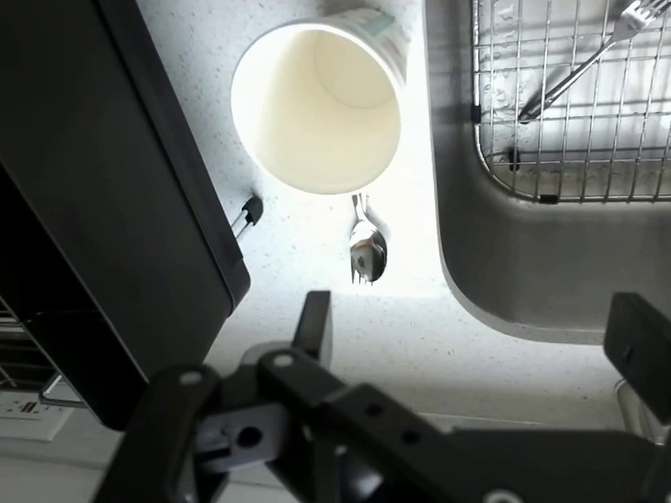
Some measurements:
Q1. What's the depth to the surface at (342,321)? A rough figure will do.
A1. Approximately 51 cm.

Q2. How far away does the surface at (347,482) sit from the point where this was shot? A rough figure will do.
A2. Approximately 10 cm.

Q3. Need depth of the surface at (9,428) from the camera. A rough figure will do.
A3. Approximately 67 cm.

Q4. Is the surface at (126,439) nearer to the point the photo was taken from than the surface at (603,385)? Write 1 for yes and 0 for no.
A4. 1

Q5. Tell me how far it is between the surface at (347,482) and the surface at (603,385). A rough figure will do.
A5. Approximately 46 cm.

